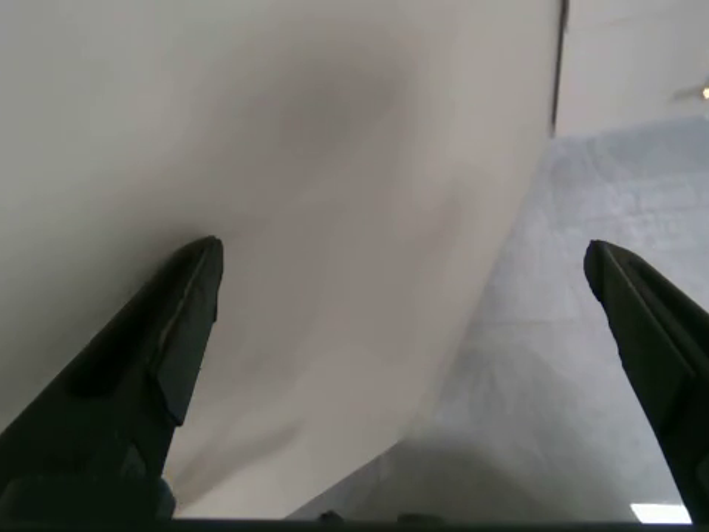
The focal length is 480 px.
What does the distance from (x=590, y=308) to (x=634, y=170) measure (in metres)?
0.210

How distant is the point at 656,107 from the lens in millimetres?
538

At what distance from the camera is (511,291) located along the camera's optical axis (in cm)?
71.4

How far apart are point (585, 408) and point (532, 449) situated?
3.64 inches

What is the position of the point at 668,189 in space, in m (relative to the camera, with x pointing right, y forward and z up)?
(0.441, 0.659, 0.107)

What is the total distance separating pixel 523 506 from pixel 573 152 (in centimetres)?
51.4

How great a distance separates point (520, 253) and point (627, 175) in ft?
0.613

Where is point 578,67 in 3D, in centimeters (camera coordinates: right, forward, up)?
(21.7, 45.8, 19.3)

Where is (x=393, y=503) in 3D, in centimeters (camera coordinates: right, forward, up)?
(5.8, 71.3, -35.2)

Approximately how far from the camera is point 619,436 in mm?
623

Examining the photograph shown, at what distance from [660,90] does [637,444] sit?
1.435 ft

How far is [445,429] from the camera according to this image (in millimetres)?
707

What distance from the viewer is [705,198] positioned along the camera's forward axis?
64.1cm

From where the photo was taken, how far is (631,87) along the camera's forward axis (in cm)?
49.9

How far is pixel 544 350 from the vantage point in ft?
2.229

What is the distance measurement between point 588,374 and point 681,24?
437mm

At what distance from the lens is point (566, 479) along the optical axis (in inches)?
25.05

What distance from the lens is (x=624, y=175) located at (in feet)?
2.243
